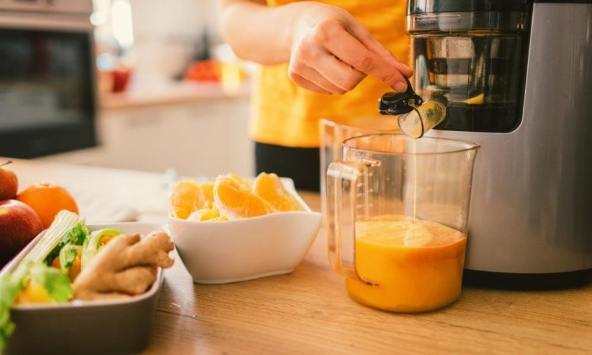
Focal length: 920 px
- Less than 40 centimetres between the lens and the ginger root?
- nope
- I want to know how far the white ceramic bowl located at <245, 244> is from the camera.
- approximately 85.9 centimetres
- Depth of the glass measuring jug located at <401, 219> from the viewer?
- approximately 84.7 centimetres
